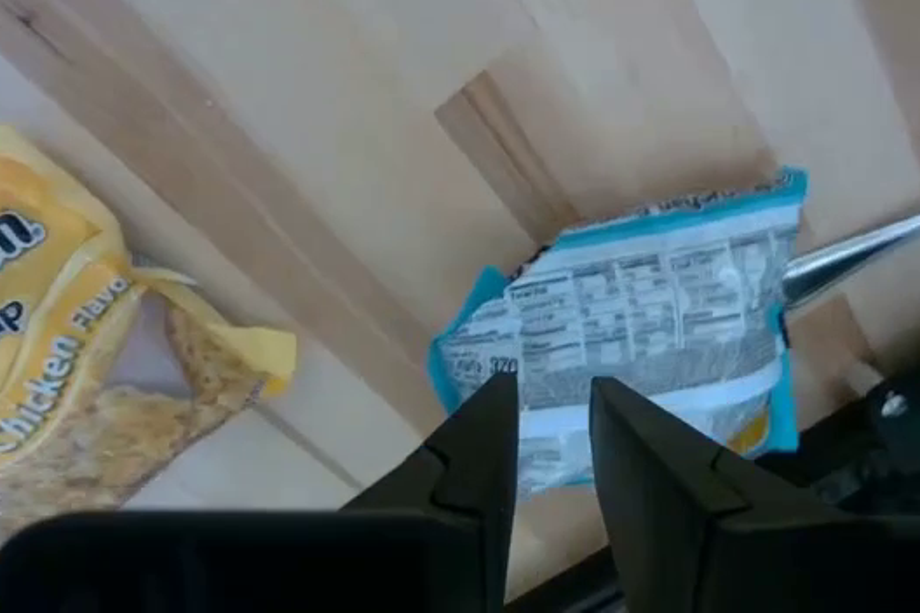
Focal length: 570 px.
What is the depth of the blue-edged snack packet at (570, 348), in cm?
19.6
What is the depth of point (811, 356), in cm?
24.4
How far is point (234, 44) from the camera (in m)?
0.171
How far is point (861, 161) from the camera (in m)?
0.208
